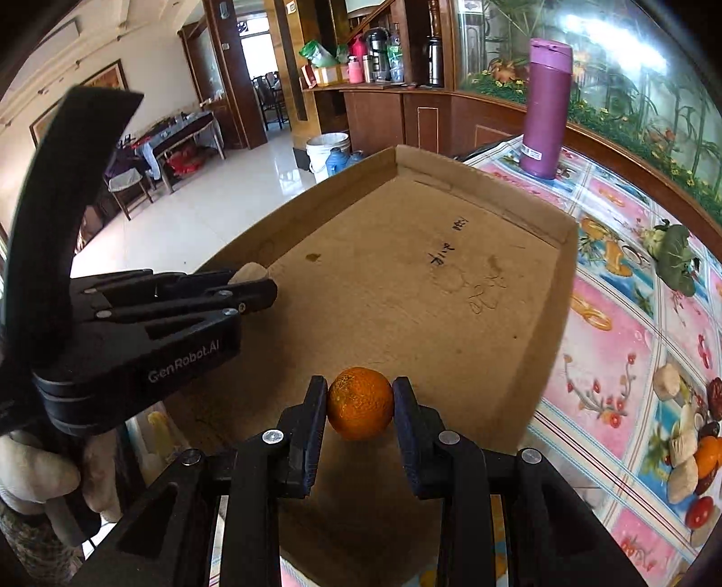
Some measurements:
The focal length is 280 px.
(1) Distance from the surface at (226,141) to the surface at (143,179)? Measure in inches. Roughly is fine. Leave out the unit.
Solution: 50
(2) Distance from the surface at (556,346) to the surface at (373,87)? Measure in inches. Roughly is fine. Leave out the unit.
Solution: 58
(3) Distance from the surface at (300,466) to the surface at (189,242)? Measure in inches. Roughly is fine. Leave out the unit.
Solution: 84
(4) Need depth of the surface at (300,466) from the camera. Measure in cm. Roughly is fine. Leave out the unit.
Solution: 7
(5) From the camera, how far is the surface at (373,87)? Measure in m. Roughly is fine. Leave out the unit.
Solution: 1.06
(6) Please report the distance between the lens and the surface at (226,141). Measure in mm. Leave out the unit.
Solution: 3013
